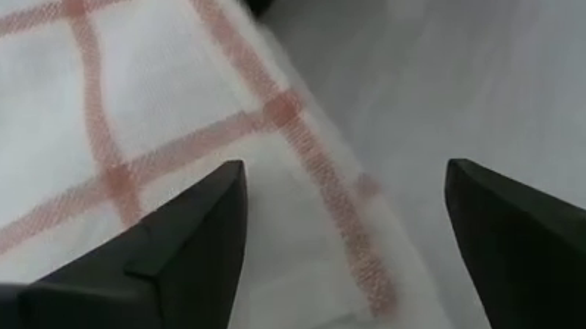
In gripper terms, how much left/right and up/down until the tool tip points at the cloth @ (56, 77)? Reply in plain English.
3.4 in left and 0.5 in up should do it.
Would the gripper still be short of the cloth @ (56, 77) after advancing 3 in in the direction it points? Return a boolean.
false
